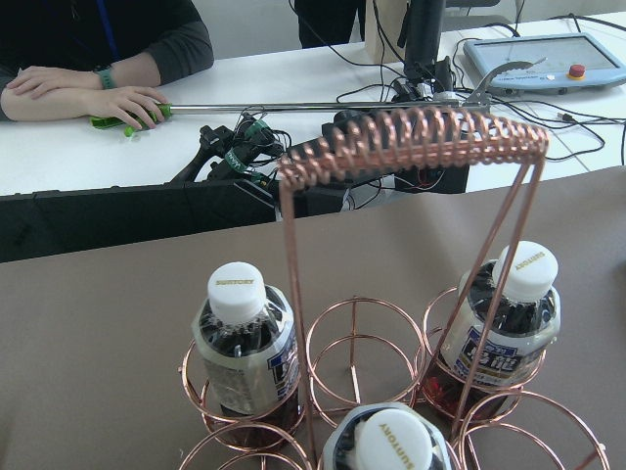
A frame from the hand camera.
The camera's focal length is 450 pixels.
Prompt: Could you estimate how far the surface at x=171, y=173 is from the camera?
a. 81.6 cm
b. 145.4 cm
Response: a.

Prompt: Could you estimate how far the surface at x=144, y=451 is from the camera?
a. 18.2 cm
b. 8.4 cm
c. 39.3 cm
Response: c.

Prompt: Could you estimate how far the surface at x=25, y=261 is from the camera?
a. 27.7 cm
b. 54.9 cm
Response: b.

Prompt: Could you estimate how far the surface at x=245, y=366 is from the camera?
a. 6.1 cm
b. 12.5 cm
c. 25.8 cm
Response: c.

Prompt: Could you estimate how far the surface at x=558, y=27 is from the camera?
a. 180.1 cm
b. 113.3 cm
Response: b.

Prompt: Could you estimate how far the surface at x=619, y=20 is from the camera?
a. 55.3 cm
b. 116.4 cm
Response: b.

